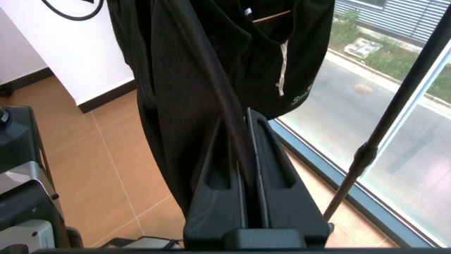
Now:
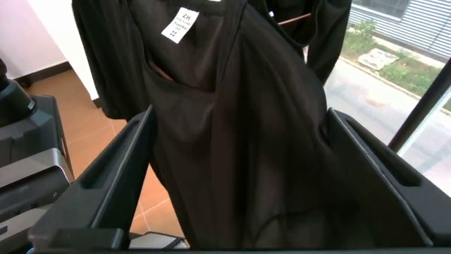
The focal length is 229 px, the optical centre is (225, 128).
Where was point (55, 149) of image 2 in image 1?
[32, 162]
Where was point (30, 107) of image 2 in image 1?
[4, 120]
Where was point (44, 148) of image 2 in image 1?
[19, 162]
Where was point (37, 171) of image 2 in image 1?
[14, 187]
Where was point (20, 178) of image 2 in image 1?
out of view
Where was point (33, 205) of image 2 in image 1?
[11, 223]
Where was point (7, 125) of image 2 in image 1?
out of view
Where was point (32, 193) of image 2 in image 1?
[9, 211]
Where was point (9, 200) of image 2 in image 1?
out of view
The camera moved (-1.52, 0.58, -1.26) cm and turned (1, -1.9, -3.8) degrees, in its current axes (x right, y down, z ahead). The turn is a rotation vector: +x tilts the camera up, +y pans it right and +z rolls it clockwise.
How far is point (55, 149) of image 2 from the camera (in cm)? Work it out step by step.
In image 1: (32, 162)
Lens distortion: small
Corrected for the turn = (32, 162) rotated by (-1, 1.9, 3.8) degrees = (42, 153)
Disparity in x = 42 - 55 = -13 px
Pixels from centre = 42 - 225 = -183 px
Depth = (focal length * move right - pixels from centre * move ahead) / disparity = (229 * (-1.52) - (-183) * (-1.26)) / (-13) = (-348.08 - 230.58) / (-13) = -578.66 / (-13) = 44.5 cm
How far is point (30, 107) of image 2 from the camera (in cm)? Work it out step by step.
In image 1: (4, 120)
Lens distortion: too large to triangulate
Depth ≈ 48.5 cm
